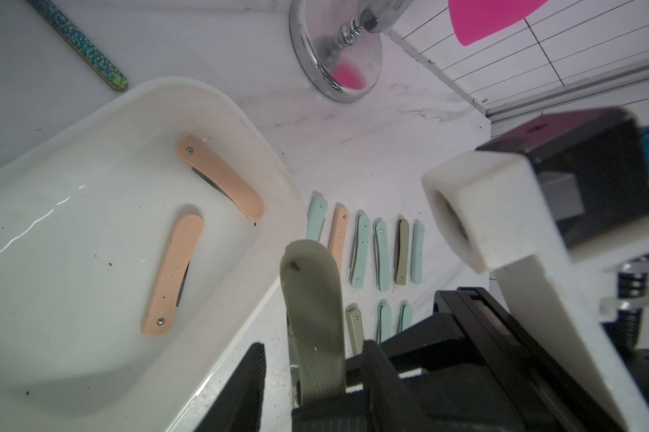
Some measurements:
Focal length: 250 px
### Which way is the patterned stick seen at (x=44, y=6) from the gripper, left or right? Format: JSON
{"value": "left"}

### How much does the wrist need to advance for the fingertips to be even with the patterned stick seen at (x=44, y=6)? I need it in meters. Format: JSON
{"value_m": 0.155}

